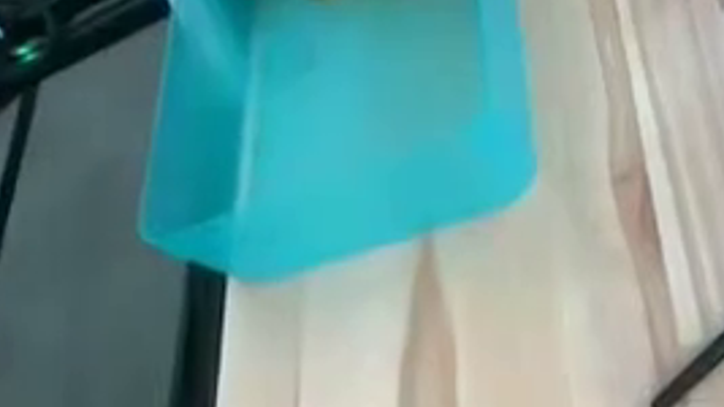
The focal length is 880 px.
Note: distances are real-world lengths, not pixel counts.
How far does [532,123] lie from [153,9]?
1.132 feet

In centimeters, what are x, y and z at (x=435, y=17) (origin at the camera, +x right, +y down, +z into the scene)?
(4.1, -10.0, 49.3)

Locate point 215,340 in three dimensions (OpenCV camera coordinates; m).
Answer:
(-0.075, 0.072, 0.458)

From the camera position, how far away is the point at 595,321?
34.7 cm

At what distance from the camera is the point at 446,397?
36.7cm

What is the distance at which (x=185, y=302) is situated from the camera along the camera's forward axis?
1.585 feet

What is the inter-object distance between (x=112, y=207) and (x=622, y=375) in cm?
189.6

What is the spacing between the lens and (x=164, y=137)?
0.466 m

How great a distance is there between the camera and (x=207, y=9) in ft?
1.789

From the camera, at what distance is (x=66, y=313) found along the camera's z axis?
199.1 centimetres

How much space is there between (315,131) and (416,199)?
12.5cm

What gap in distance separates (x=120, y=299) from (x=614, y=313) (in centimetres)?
169.4

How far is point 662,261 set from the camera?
344 mm

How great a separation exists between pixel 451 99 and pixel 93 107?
6.790 feet

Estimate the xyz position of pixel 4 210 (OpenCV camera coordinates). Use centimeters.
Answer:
(-93.0, 2.6, 237.2)

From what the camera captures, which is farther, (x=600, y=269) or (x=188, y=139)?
(x=188, y=139)

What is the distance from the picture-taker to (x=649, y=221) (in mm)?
356

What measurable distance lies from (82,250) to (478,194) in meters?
1.826

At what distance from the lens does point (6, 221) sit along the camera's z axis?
7.654 feet
